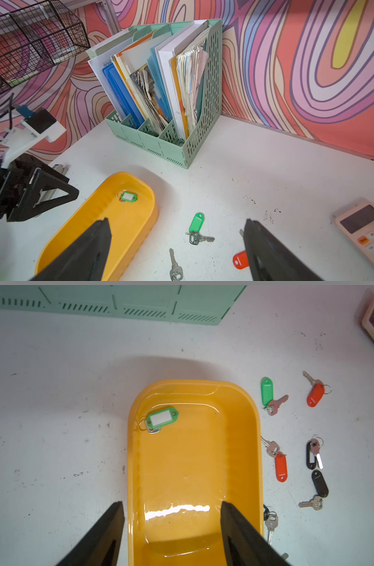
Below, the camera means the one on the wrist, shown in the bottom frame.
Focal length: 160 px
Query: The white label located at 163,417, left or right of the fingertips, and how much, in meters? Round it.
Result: Left by 0.01 m
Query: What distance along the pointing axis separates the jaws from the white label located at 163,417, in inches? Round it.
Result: About 6 in
